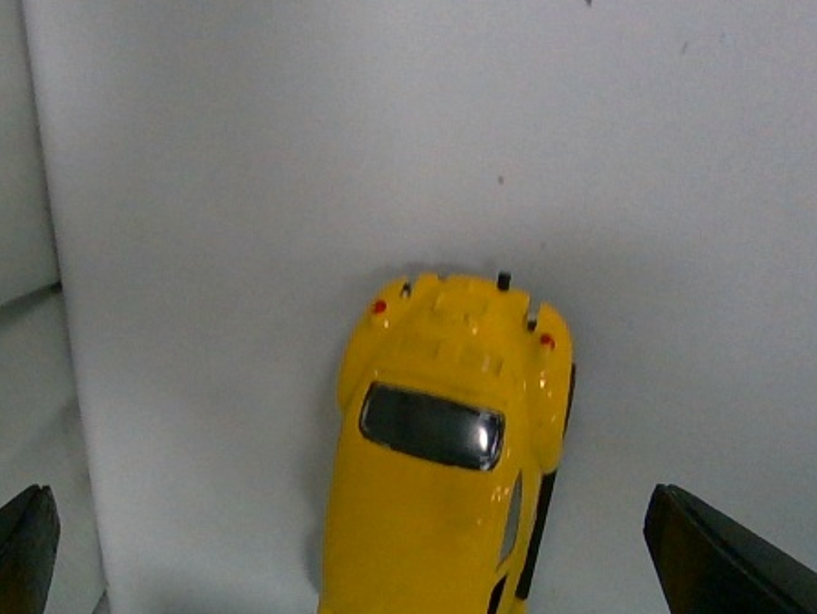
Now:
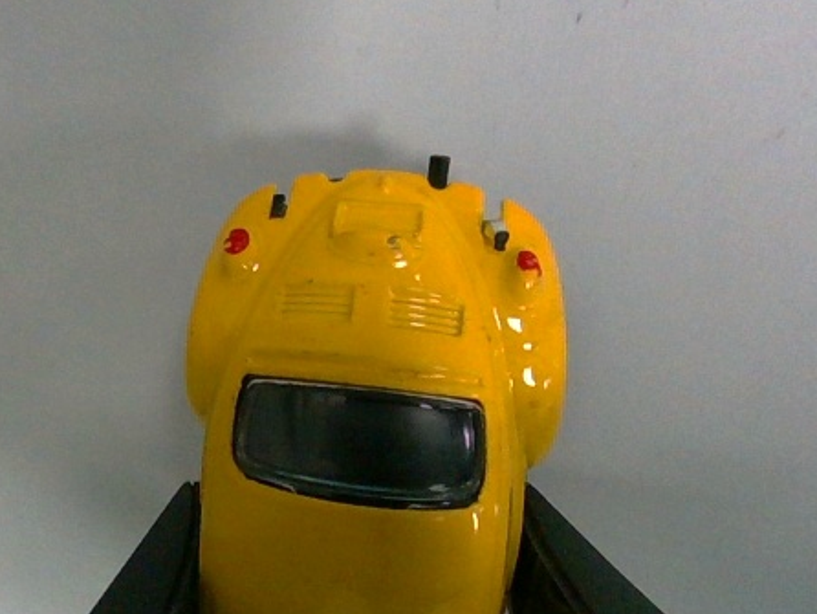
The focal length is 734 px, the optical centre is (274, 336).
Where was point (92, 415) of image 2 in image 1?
[255, 350]
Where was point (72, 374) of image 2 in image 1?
[243, 316]
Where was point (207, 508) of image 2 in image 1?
on the gripper
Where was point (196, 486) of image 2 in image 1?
on the gripper
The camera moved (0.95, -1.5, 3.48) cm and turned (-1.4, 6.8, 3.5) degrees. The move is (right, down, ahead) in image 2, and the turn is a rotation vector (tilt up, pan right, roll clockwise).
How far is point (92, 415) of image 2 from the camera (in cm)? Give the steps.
In image 1: (255, 350)
Lens distortion: small
With the camera's turn undone = (255, 350) rotated by (1.4, -6.8, -3.5) degrees = (168, 336)
Parallax in y = 336 - 415 = -79 px
Pixels from centre = 336 - 336 = 0 px
Depth = (focal length · move down - pixels from centre · move ahead) / parallax = (734 · (-1.5) - 0 · 3.48) / (-79) = (-1101 - 0) / (-79) = -1101 / (-79) = 13.9 cm
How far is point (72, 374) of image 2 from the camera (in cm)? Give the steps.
In image 1: (243, 316)
Lens distortion: small
With the camera's turn undone = (243, 316) rotated by (1.4, -6.8, -3.5) degrees = (153, 302)
Parallax in x = 153 - 72 = 81 px
Pixels from centre = 153 - 274 = -121 px
Depth = (focal length · move right - pixels from centre · move ahead) / parallax = (734 · 0.95 - (-121) · 3.48) / 81 = (697.3 - (-421.08)) / 81 = 1118.38 / 81 = 13.8 cm
